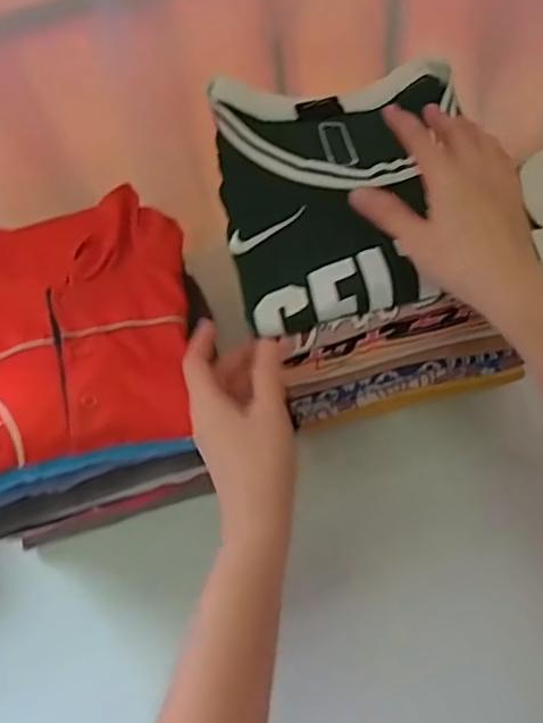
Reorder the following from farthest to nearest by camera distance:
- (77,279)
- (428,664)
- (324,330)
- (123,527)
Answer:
(123,527) > (428,664) > (77,279) > (324,330)

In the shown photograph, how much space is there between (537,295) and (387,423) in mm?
262

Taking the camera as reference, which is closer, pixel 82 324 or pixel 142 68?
pixel 82 324

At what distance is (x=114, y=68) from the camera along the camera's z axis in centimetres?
51.8

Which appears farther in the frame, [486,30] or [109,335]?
[486,30]

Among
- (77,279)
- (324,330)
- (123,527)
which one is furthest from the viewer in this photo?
(123,527)

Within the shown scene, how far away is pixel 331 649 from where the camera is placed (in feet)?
1.81

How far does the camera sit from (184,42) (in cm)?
51.8

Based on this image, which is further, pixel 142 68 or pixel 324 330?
pixel 142 68

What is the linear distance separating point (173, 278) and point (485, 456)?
0.986 feet

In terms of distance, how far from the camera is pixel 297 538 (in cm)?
57.2

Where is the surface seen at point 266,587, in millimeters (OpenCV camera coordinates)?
(-2, 111, 346)

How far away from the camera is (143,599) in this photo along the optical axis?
24.82 inches

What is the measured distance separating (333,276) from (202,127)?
0.862ft

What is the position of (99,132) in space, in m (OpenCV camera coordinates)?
(-0.157, -0.212, 0.567)

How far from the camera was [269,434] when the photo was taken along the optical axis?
0.36m

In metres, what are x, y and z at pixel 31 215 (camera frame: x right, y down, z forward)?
(-0.241, -0.151, 0.638)

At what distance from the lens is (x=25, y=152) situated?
583 mm

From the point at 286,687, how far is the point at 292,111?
45.6 centimetres

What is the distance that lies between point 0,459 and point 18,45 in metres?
0.32

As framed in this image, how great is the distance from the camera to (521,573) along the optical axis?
1.770ft

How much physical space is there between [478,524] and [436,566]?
0.162 ft

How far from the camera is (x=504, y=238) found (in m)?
0.34
